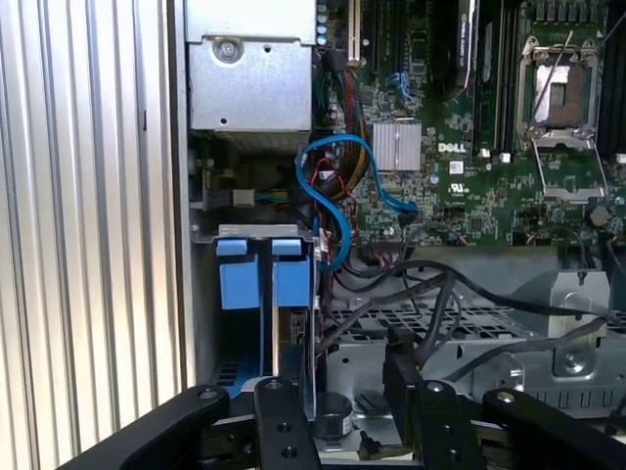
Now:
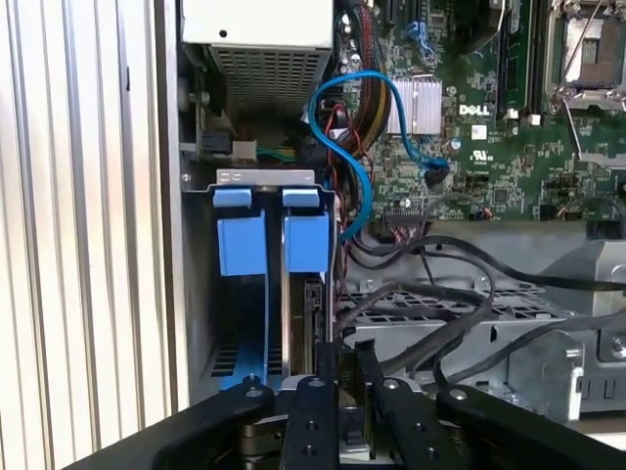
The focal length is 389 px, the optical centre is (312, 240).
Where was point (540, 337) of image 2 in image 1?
[496, 356]
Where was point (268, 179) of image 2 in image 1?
[260, 232]
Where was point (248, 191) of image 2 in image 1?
[244, 242]
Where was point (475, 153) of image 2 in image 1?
[453, 186]
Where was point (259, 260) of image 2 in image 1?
[253, 297]
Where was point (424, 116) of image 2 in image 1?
[405, 154]
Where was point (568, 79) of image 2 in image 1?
[538, 120]
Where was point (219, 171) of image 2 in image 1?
[221, 226]
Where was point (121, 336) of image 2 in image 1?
[139, 346]
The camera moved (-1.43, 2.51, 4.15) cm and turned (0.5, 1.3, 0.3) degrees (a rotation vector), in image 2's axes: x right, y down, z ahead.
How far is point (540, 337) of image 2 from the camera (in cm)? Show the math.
Same point in image 1: (496, 356)
Lens distortion: small
Without the rotation = (496, 356) rotated by (-0.5, -1.3, -0.3) degrees = (486, 358)
Parallax in x = 486 − 540 = -54 px
Pixels from centre = 486 − 312 = 174 px
Depth = (focal length × move right − pixels from centre × move ahead) ÷ parallax = (389 × (-1.43) − 174 × 4.15) ÷ (-54) = (-556.27 − 722.1) ÷ (-54) = -1278.37 ÷ (-54) = 23.7 cm
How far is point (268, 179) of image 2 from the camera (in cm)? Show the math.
Same point in image 1: (260, 232)
Lens distortion: small
Without the rotation = (260, 232) rotated by (-0.5, -1.3, -0.3) degrees = (251, 236)
Parallax in y = 236 − 179 = 57 px
Pixels from centre = 236 − 240 = -4 px
Depth = (focal length × move down − pixels from centre × move ahead) ÷ parallax = (389 × 2.51 − (-4) × 4.15) ÷ 57 = (976.39 − (-16.6)) ÷ 57 = 992.99 ÷ 57 = 17.4 cm
